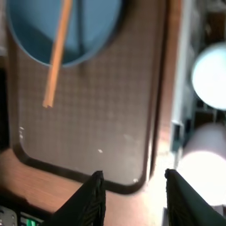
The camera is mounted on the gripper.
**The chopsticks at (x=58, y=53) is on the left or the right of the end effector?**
left

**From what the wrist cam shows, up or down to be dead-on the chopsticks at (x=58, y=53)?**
up

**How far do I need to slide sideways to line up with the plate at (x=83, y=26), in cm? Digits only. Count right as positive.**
-7.9

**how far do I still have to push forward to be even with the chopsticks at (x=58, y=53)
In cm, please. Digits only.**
23.1

